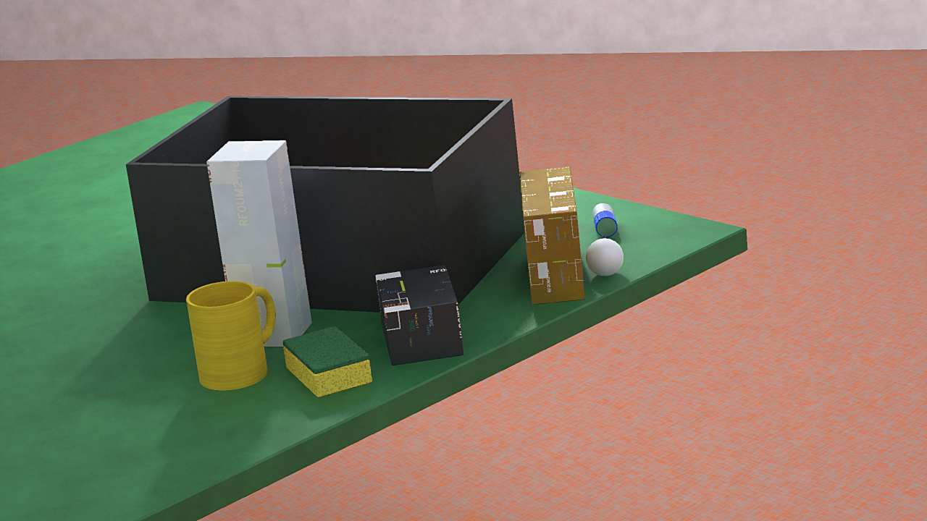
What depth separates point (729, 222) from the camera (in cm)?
453.7

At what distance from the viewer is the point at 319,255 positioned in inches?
93.00

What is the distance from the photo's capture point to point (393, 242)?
2321 mm

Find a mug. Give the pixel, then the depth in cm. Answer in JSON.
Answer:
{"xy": [229, 333], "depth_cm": 218.2}

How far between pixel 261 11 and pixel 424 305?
4.09 meters

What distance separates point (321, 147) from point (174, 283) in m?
0.28

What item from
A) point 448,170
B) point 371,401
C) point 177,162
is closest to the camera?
point 371,401

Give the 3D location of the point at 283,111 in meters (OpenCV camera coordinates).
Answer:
(-0.223, -0.185, 2.604)

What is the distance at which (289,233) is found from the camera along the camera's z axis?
7.491 feet

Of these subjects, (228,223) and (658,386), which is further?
(658,386)

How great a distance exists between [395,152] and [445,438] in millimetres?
1205

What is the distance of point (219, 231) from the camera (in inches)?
89.06

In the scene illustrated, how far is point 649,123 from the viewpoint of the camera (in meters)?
5.25

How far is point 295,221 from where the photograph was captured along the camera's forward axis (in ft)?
7.55

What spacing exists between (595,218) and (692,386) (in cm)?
132.2

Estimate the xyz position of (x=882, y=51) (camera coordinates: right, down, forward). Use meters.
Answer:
(1.122, -0.561, 5.625)

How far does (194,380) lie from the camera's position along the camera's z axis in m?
2.24

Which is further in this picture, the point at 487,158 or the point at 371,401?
the point at 487,158
